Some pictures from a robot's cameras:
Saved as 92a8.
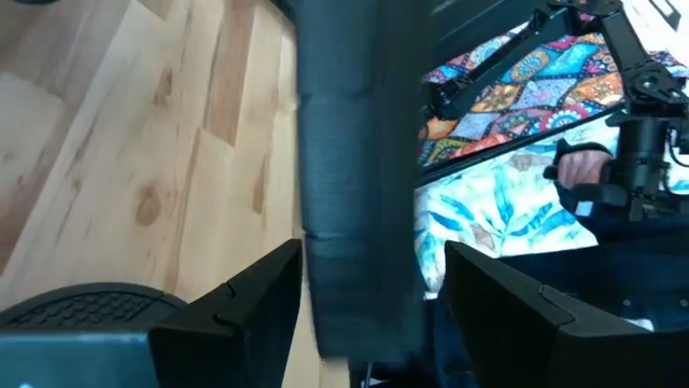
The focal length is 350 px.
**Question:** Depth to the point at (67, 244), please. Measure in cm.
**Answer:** 22.0 cm

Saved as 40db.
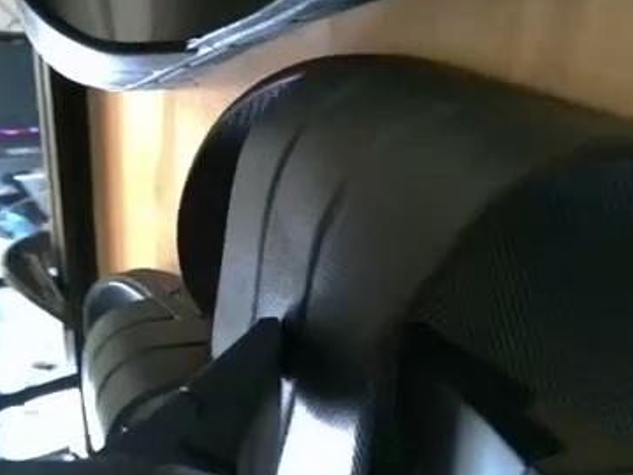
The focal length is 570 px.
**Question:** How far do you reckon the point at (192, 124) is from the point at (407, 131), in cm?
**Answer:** 14.2 cm

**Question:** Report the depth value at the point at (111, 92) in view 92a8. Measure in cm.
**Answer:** 27.9 cm

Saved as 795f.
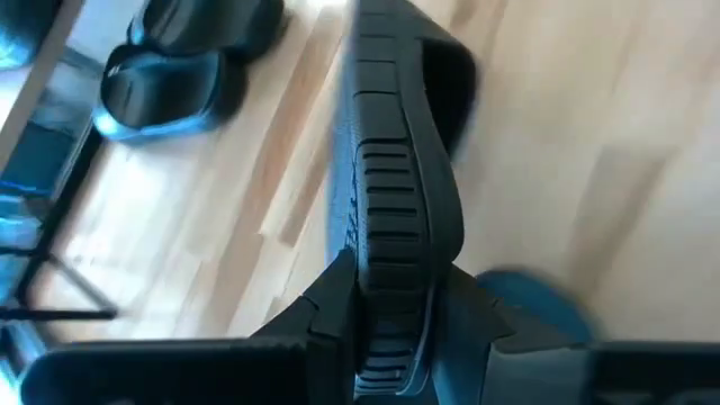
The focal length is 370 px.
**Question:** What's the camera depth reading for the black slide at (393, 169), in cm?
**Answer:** 9.3 cm

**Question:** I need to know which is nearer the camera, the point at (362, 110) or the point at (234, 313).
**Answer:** the point at (362, 110)

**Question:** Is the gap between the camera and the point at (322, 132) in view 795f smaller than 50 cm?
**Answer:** yep

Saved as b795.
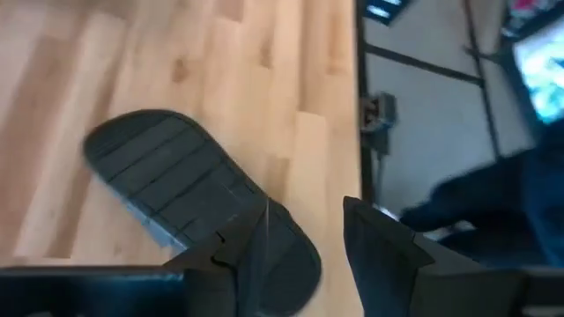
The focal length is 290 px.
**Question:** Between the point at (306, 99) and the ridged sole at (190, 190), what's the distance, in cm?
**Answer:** 21.4 cm

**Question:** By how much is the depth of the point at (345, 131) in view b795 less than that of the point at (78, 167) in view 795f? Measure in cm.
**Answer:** 10.6 cm

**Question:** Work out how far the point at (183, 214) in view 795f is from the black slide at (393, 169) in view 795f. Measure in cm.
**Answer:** 34.8 cm

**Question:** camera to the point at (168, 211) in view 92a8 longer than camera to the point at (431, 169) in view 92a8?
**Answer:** nope

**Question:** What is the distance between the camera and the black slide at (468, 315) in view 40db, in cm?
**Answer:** 10.8 cm

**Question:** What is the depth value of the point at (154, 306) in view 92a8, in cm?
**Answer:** 20.9 cm

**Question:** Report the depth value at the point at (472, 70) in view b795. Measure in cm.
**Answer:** 186.8 cm

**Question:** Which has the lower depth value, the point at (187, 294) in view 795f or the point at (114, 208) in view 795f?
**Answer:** the point at (187, 294) in view 795f

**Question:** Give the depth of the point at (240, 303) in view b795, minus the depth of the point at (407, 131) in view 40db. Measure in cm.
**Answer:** -4.0 cm

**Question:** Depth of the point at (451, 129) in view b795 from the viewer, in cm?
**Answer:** 164.6 cm

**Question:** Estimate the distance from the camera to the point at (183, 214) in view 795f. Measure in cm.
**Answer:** 38.0 cm

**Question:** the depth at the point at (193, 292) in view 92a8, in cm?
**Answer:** 27.7 cm

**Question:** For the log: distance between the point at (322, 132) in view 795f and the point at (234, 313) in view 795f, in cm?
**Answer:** 17.2 cm

